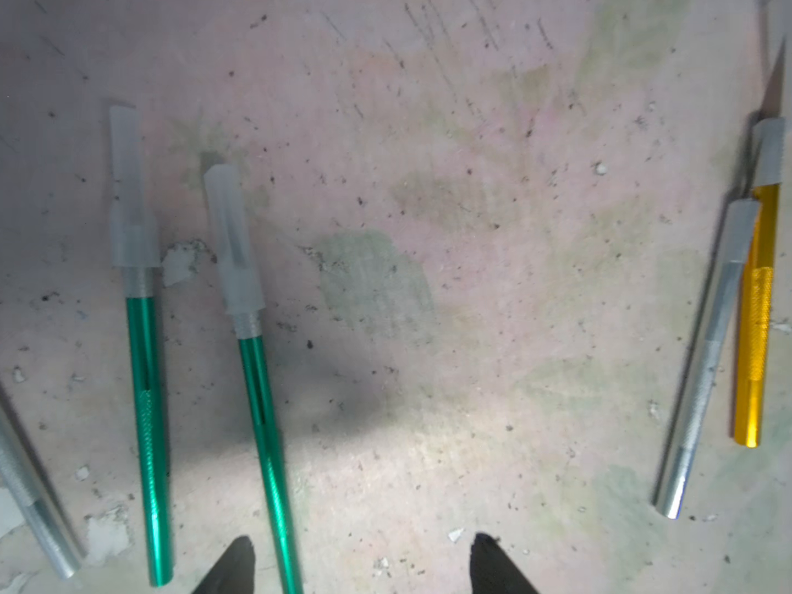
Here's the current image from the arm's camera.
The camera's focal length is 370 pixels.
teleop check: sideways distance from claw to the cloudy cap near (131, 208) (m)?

0.064 m to the left.

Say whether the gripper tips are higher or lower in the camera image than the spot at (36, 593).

Higher.

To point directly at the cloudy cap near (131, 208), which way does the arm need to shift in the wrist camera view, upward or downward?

Up.

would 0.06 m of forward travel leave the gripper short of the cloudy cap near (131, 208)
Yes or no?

No.

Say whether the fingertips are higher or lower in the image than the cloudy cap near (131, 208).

Lower.

